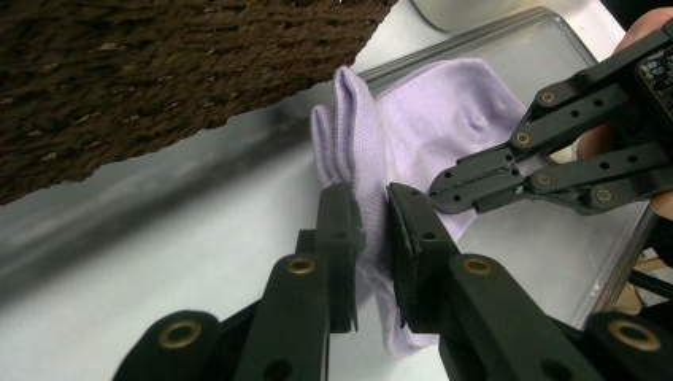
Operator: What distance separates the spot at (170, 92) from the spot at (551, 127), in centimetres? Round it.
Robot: roughly 15 centimetres
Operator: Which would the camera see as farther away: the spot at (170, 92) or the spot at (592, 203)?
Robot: The spot at (592, 203), it's more distant.
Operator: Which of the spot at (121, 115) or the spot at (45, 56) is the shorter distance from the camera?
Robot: That would be the spot at (45, 56).
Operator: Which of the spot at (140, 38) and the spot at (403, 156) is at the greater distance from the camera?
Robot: The spot at (403, 156), by depth.
